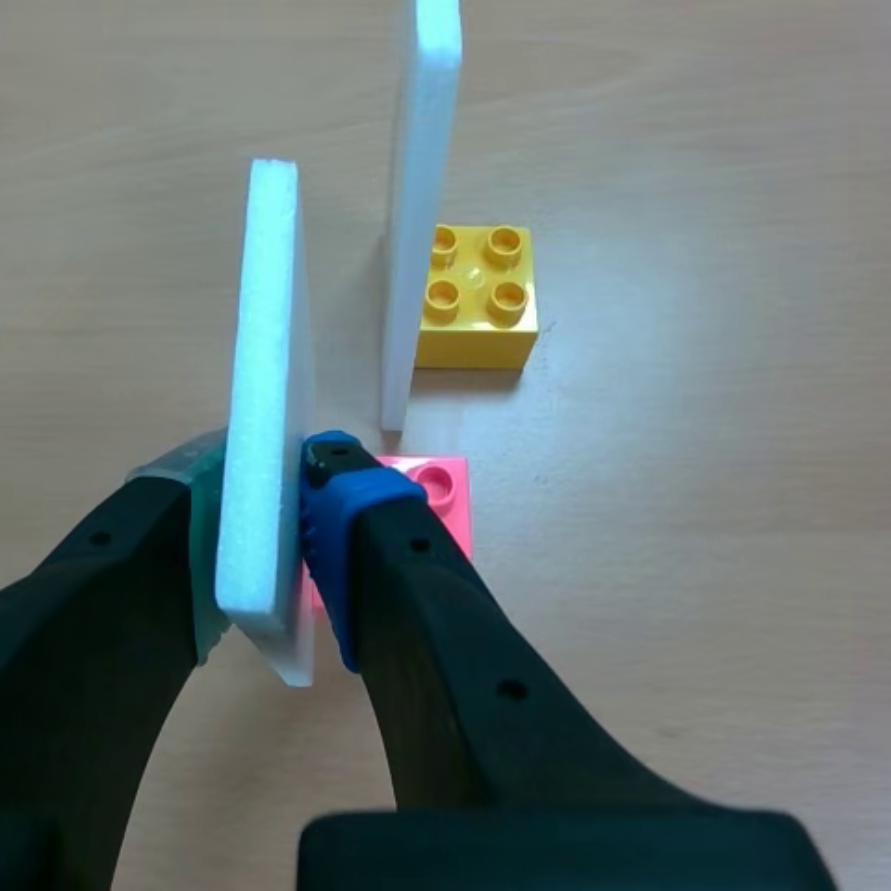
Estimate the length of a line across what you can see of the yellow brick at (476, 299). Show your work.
True size: about 3.6 cm
Edges: (475, 368), (479, 227)
Apparent size = sqrt((479 - 475)^2 + (368 - 227)^2) = 141 px
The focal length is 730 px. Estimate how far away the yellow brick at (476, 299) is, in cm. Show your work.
Distance from the camera = focal length * true size / apparent size = 730 * 3.6 / 141 = 18.6 cm
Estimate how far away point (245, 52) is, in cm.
25.5
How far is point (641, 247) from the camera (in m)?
0.217
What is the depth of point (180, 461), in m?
0.112
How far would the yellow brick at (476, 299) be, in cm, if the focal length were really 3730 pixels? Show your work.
Distance from the camera = focal length * true size / apparent size = 3730 * 3.6 / 141 = 95.2 cm
